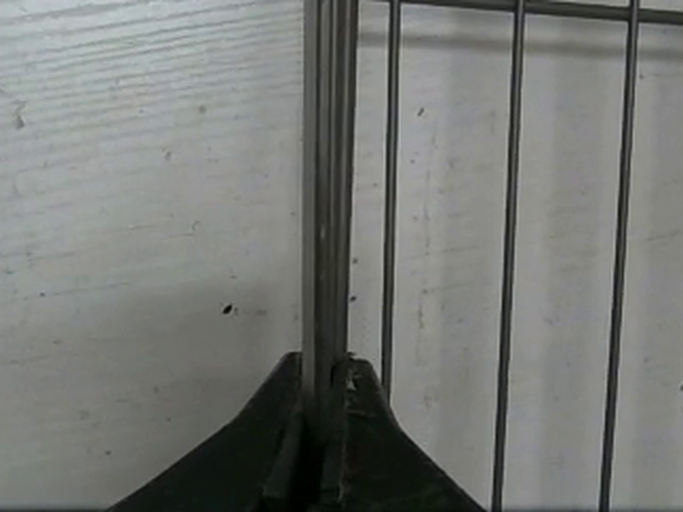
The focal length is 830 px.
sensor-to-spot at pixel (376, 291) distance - 21.6 centimeters
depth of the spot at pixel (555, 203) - 22.4 centimeters
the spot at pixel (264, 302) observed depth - 21.1 centimeters
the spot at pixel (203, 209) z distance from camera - 20.6 centimeters
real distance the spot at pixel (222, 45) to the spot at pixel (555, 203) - 9.7 centimeters
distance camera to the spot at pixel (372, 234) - 21.4 centimeters
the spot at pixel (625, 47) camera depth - 22.5 centimeters
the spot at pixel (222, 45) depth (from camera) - 20.3 centimeters
